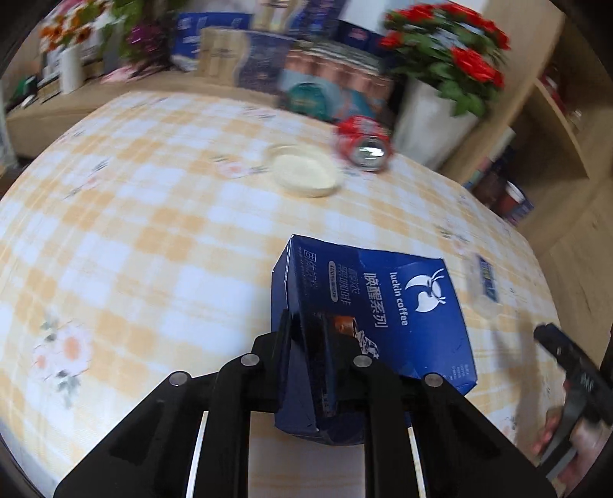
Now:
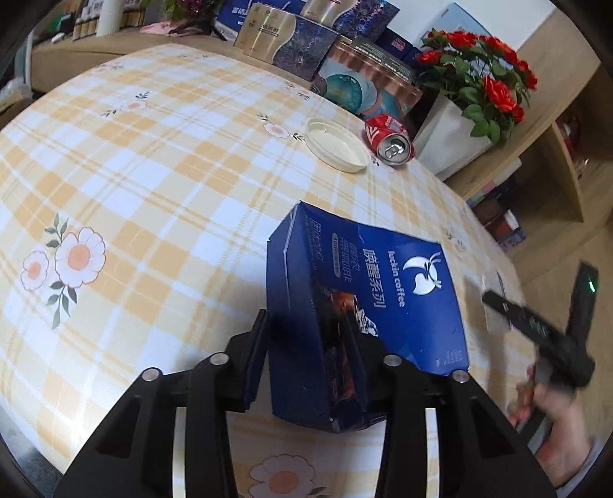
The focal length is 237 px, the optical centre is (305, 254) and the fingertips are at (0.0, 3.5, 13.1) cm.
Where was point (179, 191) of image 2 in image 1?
[140, 270]
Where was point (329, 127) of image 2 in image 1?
[292, 148]
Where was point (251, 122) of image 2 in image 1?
[206, 168]
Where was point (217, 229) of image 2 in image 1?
[179, 303]
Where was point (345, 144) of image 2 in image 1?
[312, 163]
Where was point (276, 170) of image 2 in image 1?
[233, 219]
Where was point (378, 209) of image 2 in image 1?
[354, 230]
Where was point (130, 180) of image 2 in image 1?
[98, 265]
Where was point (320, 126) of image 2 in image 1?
[282, 150]
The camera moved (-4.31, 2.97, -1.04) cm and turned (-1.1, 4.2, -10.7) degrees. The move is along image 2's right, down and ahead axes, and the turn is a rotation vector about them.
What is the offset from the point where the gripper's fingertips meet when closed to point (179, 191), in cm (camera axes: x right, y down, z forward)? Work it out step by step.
In image 1: (140, 270)
Lens distortion: too large to triangulate
Depth ~ 14.4 cm
Right of the camera ~ -8.8 cm
Down from the camera ~ -4.4 cm
Offset = (right, down, depth) - fingertips = (-8.8, -4.4, 14.4) - (0.0, 3.5, 13.1) = (-8.8, -7.9, 1.3) cm
Is that point where the fingertips would close? no
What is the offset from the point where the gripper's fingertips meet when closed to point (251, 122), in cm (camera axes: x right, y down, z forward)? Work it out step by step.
In image 1: (206, 168)
Lens distortion: large, but it mostly cancels out here
Without the rotation = (206, 168) rotated by (1.1, -4.2, 10.7) degrees = (203, 141)
Parallax in x = 203 - 251 = -48 px
Pixels from centre = 203 - 305 = -102 px
Depth = (focal length * move right - pixels from centre * move ahead) / parallax = (237 * (-4.31) - (-102) * (-1.04)) / (-48) = (-1021.47 - 106.08) / (-48) = -1127.55 / (-48) = 23.5 cm
Right of the camera ~ -6.1 cm
Down from the camera ~ -15.1 cm
Offset = (right, down, depth) - fingertips = (-6.1, -15.1, 23.5) - (0.0, 3.5, 13.1) = (-6.1, -18.6, 10.4) cm
Is that point where the fingertips would close? no
